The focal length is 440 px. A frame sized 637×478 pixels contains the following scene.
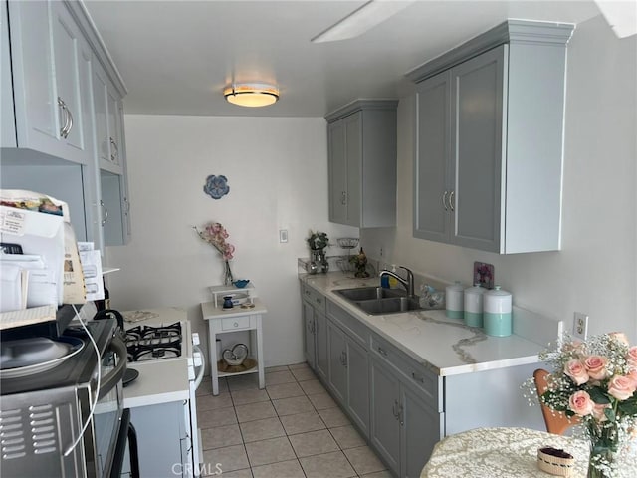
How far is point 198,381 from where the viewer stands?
217 cm

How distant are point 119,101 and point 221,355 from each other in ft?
7.77

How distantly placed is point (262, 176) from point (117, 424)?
9.84 feet

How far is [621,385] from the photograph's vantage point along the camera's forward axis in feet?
3.65

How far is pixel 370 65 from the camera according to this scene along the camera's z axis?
96.7 inches

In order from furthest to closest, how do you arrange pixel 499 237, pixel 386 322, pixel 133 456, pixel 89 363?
pixel 386 322 → pixel 499 237 → pixel 133 456 → pixel 89 363

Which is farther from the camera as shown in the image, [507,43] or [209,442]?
[209,442]

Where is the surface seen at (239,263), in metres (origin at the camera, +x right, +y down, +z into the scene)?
(-0.73, 0.23, 4.10)

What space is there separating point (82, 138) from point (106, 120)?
645 millimetres

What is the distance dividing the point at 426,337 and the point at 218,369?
2264mm

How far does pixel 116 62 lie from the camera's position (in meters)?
2.28

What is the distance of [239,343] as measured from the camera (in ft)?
13.6

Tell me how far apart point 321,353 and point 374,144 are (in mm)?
1791

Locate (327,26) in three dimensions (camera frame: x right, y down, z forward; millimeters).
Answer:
(39, -881, 1841)

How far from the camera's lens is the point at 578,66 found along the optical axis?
190cm

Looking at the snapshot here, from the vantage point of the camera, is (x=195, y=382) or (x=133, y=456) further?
(x=195, y=382)

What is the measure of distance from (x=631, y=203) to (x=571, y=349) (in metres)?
0.80

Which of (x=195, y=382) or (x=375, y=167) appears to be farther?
(x=375, y=167)

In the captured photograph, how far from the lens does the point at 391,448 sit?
2.48 m

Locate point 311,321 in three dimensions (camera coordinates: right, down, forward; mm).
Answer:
(-68, 745, 4027)

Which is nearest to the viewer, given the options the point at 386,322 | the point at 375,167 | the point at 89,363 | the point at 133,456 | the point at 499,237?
the point at 89,363

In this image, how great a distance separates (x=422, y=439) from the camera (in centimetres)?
213

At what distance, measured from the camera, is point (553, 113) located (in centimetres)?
198
